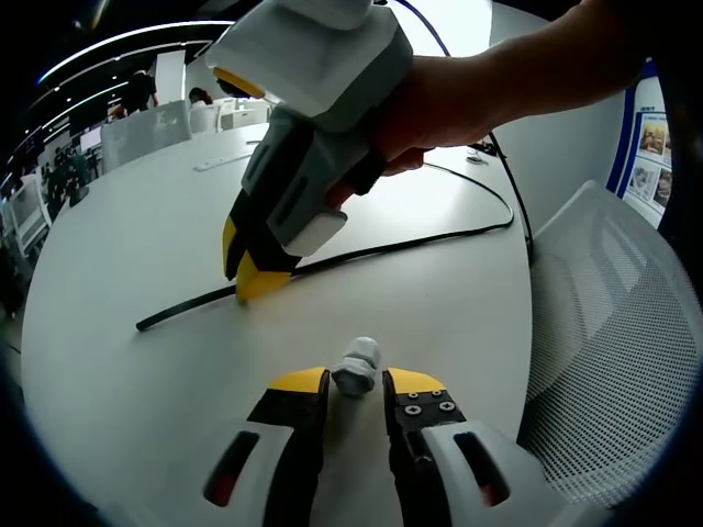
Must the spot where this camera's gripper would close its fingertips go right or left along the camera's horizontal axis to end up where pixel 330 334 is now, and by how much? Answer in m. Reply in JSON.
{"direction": "left", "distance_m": 0.020}

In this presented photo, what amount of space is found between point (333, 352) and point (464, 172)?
0.620 m

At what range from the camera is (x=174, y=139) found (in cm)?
67.4

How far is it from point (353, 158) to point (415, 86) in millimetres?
47

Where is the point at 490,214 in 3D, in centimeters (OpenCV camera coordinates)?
(23.8, -9.1, 35.3)

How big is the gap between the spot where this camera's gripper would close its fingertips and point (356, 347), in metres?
0.017

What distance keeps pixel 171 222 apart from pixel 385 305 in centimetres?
26.8

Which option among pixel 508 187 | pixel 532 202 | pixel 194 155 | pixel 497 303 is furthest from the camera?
pixel 532 202

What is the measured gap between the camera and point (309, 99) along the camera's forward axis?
0.063m

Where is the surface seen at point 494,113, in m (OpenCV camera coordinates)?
(0.074, -0.081, 0.087)

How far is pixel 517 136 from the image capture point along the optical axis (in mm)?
1502

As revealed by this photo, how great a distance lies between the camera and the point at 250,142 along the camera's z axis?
1.896 feet

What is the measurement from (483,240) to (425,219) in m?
0.085

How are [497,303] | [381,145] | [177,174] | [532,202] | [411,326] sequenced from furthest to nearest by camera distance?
[532,202]
[177,174]
[497,303]
[411,326]
[381,145]

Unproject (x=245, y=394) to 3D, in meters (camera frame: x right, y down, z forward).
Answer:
(-0.061, 0.071, 0.104)

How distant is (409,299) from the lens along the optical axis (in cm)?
17.7

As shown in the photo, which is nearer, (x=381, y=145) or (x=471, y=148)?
(x=381, y=145)

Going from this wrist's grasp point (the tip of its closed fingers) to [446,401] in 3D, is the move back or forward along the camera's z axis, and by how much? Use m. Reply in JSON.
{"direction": "back", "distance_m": 0.042}

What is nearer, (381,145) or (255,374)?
(381,145)

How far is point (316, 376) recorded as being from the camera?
98 mm

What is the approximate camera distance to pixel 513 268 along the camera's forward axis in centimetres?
23.4

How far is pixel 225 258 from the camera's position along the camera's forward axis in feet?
0.477

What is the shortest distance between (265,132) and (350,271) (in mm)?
830

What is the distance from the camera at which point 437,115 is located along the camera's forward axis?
0.085m

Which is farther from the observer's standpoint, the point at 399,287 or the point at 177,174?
the point at 177,174

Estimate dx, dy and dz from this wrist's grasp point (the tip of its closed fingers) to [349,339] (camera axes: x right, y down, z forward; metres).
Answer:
(-0.007, -0.011, 0.028)

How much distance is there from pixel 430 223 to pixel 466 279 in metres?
0.103
